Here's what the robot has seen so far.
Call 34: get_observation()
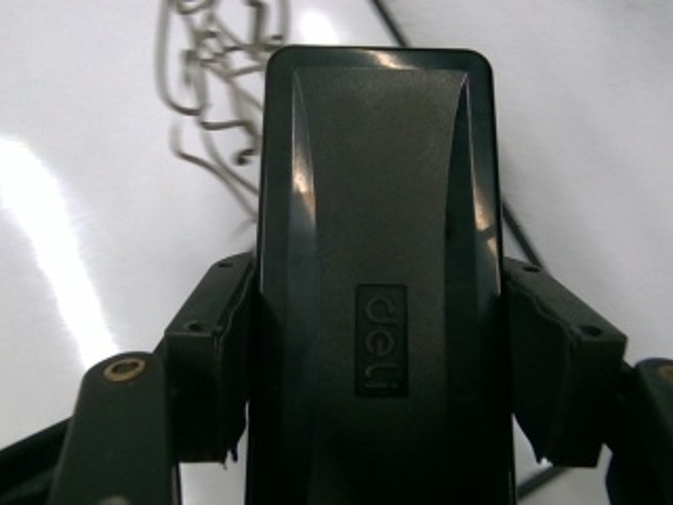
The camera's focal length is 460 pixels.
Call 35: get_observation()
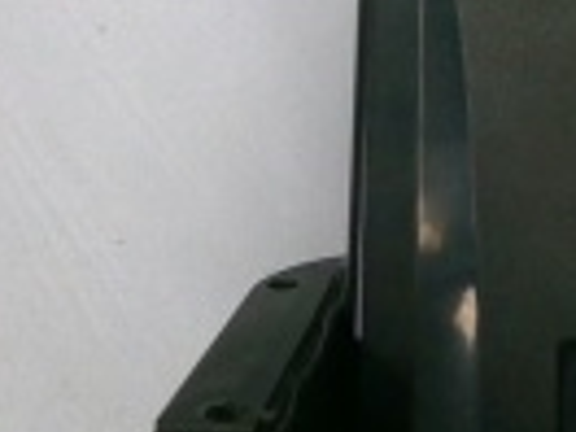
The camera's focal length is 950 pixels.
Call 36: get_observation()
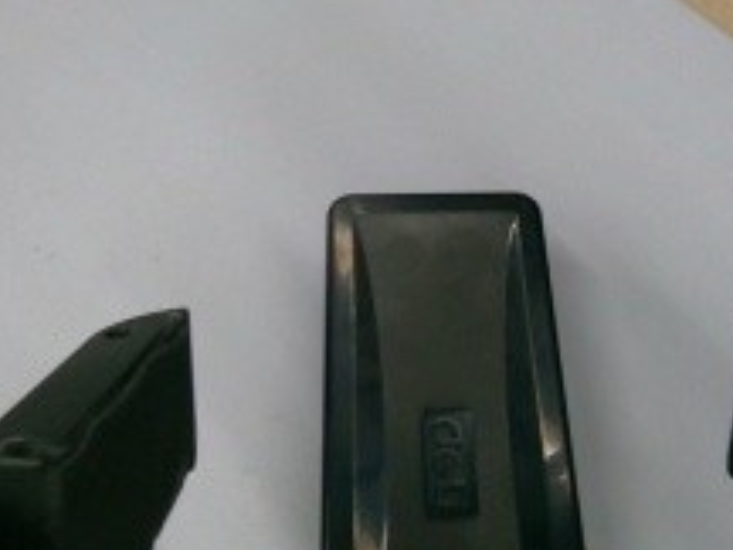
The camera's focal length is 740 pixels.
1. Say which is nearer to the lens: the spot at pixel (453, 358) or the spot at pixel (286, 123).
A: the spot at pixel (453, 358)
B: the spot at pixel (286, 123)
A
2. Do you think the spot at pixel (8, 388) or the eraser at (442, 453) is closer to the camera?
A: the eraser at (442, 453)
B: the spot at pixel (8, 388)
A
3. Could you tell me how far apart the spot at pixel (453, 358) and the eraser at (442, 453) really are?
0.020 m
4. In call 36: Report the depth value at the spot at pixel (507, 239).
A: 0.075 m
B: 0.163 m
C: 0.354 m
B
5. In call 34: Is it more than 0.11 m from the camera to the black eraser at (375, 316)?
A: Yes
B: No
B
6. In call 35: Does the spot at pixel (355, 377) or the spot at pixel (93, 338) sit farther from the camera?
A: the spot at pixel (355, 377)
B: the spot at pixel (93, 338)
B
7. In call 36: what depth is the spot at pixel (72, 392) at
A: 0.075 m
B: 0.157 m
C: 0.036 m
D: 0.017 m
A
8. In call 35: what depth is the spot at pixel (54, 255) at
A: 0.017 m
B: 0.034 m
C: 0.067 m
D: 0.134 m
D
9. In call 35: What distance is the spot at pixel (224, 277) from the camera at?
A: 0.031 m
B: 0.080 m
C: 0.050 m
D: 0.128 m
D
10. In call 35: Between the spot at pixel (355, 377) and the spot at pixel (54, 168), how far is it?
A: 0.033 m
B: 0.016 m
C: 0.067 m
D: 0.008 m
C
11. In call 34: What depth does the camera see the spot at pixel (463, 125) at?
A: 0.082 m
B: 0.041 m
A
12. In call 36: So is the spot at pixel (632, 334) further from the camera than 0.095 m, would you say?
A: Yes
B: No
A
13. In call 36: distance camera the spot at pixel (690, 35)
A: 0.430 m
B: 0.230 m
B
